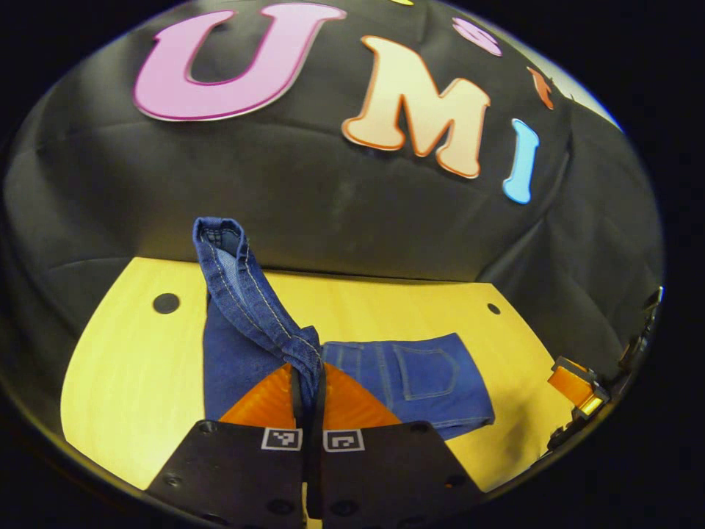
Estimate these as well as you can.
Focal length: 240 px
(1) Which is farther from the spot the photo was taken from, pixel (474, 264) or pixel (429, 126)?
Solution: Pixel (474, 264) is deeper.
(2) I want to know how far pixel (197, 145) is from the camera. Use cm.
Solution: The depth is 26.6 cm.
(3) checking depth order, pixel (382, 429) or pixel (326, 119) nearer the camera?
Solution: Pixel (382, 429) is closer to the camera.
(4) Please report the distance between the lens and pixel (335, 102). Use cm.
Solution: It's roughly 28.2 cm from the lens.
